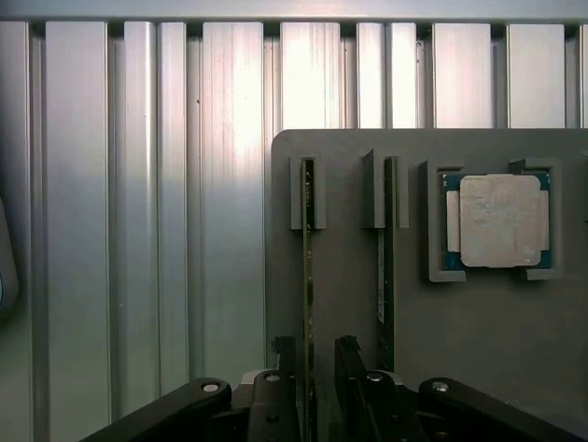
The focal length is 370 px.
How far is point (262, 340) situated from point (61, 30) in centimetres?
19.0

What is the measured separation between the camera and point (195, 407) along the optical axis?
0.086 meters

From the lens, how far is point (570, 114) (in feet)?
0.638

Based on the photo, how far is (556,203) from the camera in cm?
17.2

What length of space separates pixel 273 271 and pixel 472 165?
11.3cm

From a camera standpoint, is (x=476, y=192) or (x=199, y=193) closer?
(x=476, y=192)

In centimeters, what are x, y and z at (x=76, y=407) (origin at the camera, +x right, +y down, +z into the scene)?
(-11.1, 9.5, 18.5)

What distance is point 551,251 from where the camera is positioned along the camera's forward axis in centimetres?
17.2

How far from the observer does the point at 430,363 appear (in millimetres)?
181

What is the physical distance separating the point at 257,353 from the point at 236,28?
6.64 inches

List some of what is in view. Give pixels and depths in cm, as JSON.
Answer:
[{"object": "upright ram", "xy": [307, 267], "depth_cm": 16.6}]

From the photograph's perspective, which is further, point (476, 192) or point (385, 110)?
point (385, 110)

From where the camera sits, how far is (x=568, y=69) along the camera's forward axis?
0.196m

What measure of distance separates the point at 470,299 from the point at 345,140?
3.97 inches

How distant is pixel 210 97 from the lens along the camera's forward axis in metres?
0.191

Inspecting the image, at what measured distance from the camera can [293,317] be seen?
0.182 m

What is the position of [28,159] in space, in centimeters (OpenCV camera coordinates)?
(-13.6, -3.1, 18.7)
